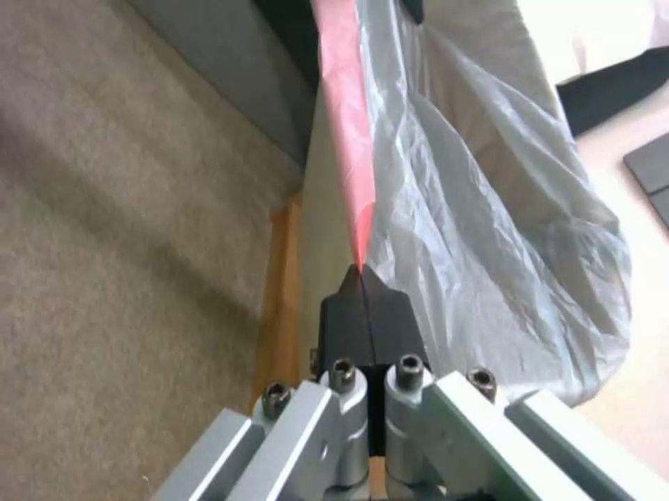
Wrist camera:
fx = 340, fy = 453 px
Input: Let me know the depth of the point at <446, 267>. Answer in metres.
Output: 0.19 m from the camera.
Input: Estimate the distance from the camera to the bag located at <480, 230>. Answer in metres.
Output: The camera is 0.21 m from the bag located at <480, 230>.
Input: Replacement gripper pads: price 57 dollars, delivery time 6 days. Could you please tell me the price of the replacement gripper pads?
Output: The replacement gripper pads cost 57 dollars.
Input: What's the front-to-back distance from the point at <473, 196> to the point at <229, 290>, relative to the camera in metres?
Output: Depth difference is 0.41 m.
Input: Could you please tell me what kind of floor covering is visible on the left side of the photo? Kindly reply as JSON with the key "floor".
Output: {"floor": "carpet"}
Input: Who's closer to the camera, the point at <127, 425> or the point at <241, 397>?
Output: Closer: the point at <127, 425>
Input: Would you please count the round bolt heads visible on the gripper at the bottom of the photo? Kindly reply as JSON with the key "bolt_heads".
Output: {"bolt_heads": 4}
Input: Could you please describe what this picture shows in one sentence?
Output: A gripper with black fingertips is at the pink edge of a translucent, whitish plastic bag, with a brownish carpet to the left.
